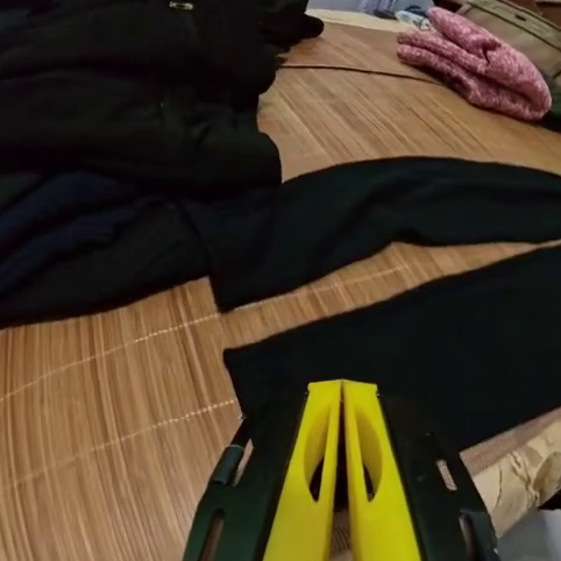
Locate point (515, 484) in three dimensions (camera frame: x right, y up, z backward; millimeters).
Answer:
(180, -145, -173)

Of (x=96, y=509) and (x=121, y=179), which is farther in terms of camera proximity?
(x=121, y=179)

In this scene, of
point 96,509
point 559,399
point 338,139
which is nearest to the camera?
point 96,509

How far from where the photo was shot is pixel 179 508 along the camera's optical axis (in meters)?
0.16

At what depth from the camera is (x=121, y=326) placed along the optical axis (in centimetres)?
24.5

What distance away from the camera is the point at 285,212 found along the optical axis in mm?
325

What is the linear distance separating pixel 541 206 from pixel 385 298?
0.36m

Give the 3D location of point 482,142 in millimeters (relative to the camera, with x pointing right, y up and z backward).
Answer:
(347, 282, -529)

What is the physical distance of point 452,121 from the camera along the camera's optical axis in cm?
56.2

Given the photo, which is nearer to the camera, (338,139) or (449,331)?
(449,331)

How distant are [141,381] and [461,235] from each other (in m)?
0.34

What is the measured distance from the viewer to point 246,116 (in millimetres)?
446

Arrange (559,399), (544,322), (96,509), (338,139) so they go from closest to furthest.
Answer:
1. (96,509)
2. (559,399)
3. (544,322)
4. (338,139)

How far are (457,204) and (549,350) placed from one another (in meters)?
0.21

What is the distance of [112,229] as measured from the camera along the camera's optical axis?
10.57 inches

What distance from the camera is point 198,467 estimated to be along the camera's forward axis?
0.18 meters

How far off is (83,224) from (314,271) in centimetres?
20.2

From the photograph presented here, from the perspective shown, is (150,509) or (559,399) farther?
(559,399)

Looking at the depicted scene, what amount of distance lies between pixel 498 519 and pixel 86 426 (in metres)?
0.32

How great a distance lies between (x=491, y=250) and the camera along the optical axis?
33.2 cm

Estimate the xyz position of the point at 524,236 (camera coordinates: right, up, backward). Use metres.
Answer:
(0.299, 0.078, -0.352)

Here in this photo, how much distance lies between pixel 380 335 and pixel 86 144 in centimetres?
28.6

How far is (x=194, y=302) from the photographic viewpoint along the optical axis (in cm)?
26.2
